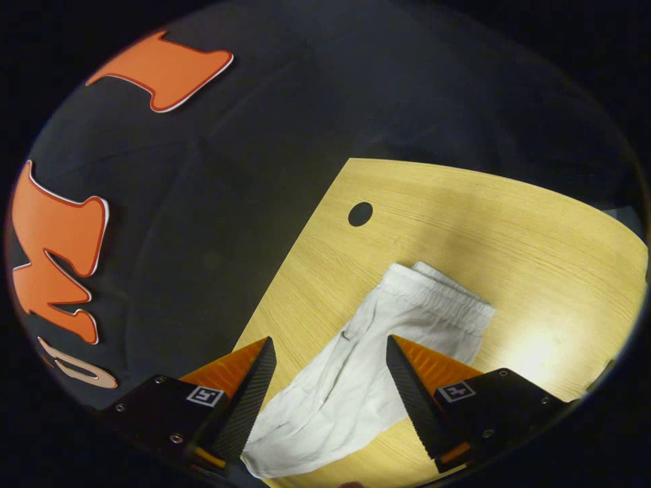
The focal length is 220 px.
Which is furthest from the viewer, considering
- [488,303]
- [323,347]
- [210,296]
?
[210,296]

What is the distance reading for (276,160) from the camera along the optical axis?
1.331 ft

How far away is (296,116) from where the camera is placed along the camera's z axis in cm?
37.7

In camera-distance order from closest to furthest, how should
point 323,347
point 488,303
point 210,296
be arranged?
point 488,303
point 323,347
point 210,296

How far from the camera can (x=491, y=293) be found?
19.8 cm

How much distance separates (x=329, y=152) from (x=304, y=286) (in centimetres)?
36.0

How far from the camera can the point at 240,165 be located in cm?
36.0

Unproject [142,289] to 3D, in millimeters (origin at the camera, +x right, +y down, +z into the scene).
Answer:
(-364, 98, 307)

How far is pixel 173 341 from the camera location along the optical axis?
387 millimetres

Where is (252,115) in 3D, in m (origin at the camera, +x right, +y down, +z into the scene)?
(-0.135, -0.273, 0.323)

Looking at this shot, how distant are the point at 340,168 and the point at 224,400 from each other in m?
0.57

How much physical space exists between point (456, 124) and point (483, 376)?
0.64m

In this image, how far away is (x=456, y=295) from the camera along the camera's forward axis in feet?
0.73

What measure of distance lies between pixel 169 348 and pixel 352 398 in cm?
46.3

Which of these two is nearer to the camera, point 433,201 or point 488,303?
point 488,303

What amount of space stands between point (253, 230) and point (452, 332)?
417mm

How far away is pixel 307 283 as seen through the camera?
43.6cm

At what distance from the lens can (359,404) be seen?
223mm

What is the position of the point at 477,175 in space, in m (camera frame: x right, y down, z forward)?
(0.250, -0.130, 0.277)

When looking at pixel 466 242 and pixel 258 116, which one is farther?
pixel 258 116

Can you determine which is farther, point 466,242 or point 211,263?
point 211,263

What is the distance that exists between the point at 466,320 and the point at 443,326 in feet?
0.10

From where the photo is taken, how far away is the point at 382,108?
45.0 centimetres
